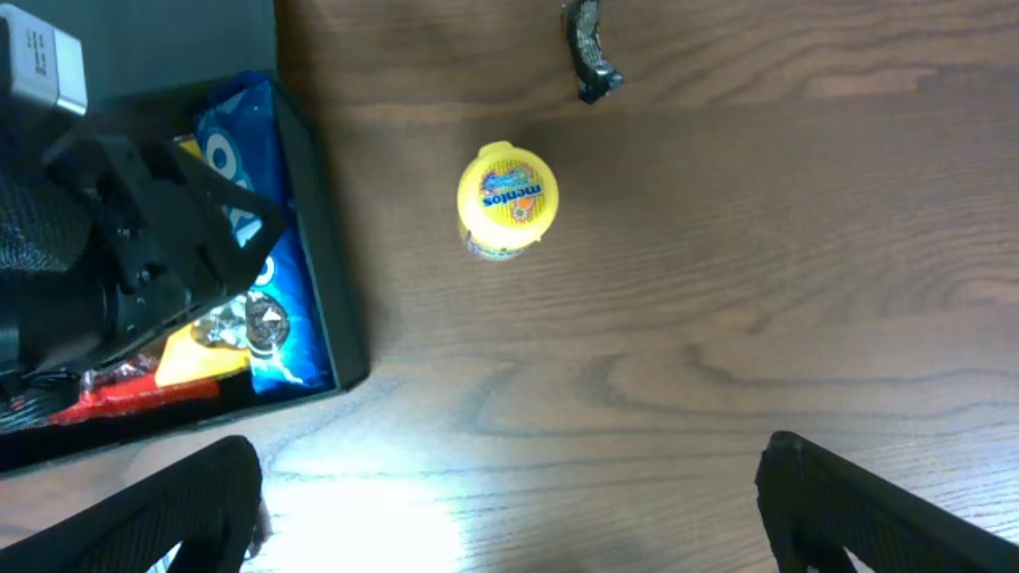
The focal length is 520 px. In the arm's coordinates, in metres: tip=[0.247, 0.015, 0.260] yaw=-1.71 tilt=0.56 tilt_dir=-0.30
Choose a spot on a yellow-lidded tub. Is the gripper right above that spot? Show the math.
Yellow-lidded tub: pixel (507, 198)
Where the gripper would land: (468, 379)
Offset right in the picture: about 0.018 m
Offset up in the picture: about 0.103 m
Picture right, in the arm's axes = (cos(yaw), sin(yaw)) = (cos(-1.71), sin(-1.71)) = (-0.139, -0.990)
Picture up, in the arm's axes = (-sin(yaw), cos(yaw)) = (0.990, -0.139)
Move = offset right * picture right + offset up * picture up = 0.018 * (-0.139, -0.990) + 0.103 * (0.990, -0.139) = (0.099, -0.032) m
Target = tip + move = (0.247, 0.015) + (0.099, -0.032) = (0.346, -0.017) m
Length of the move = sqrt(0.099^2 + (-0.032)^2) = 0.104 m
Lined up (within 0.02 m)? 0.104 >= 0.02, so no
